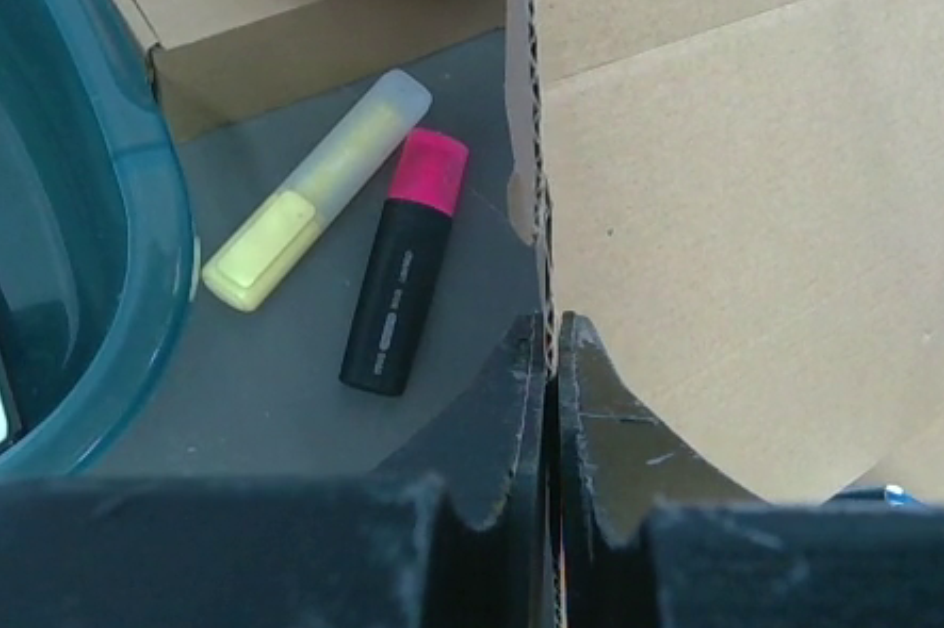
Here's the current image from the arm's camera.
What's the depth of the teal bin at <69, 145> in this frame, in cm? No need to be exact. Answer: Looks like 26 cm.
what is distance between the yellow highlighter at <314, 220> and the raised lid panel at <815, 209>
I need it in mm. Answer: approx 185 mm
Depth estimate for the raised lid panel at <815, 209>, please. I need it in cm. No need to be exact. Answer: Around 22 cm.
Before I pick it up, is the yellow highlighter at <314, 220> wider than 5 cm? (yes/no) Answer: no
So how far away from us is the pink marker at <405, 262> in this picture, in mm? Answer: Somewhere near 317 mm.
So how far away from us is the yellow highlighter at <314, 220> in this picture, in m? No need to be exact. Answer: That's 0.31 m.
